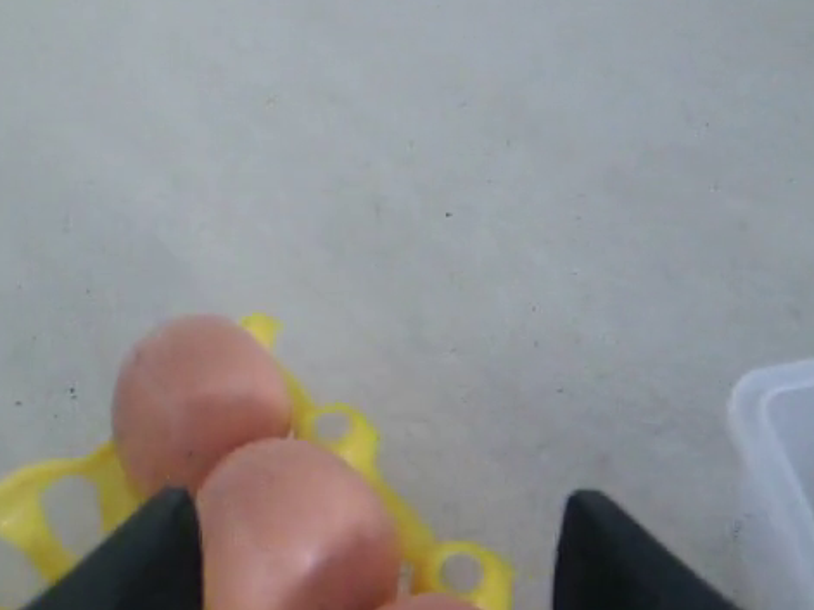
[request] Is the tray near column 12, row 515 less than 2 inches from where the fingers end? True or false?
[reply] False.
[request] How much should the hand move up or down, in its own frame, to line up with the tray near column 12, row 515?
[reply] 2.1 inches down.
